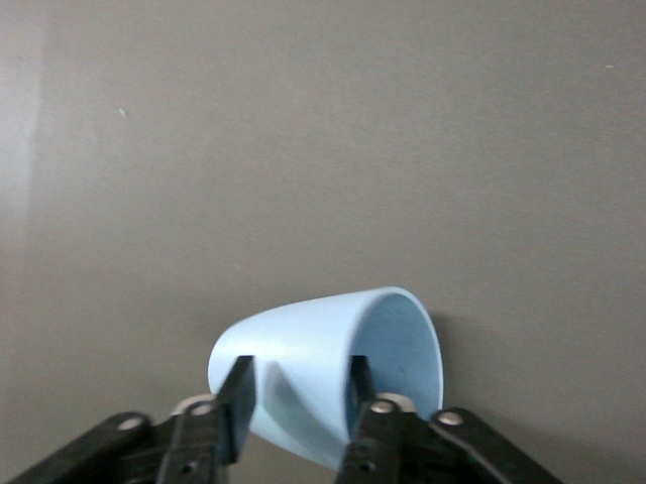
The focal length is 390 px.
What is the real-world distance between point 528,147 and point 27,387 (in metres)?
0.48

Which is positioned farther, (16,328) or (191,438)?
(16,328)

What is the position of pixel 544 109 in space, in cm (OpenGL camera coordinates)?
(10.3, 6.5, -18.3)

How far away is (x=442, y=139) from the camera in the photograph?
8.09 inches

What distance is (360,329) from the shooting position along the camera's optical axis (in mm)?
199

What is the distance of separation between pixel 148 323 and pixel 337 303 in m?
0.20

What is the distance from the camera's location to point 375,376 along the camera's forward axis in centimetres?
19.7

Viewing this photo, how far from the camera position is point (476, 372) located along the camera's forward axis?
0.19 m

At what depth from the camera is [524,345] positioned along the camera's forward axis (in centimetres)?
18.4

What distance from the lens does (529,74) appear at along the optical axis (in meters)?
0.19

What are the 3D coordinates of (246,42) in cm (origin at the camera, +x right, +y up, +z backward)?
(-5.5, 14.2, -27.0)

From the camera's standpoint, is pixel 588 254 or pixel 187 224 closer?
pixel 588 254

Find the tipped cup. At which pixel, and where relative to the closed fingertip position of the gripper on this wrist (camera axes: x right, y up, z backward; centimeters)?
(326, 356), offset (1.0, 2.1, 1.8)

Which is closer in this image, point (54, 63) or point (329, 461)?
point (329, 461)

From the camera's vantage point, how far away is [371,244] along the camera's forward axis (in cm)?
22.2

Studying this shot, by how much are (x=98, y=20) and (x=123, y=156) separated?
0.14m

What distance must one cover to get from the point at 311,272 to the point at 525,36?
167mm

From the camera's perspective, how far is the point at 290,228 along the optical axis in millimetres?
248
